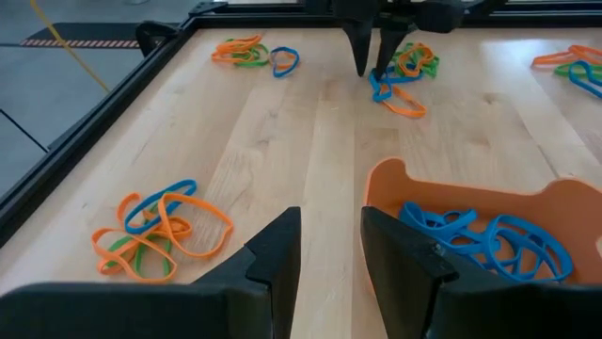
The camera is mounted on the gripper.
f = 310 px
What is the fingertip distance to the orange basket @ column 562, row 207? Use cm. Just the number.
20

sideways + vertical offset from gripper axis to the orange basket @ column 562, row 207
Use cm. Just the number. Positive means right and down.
(17, 4)

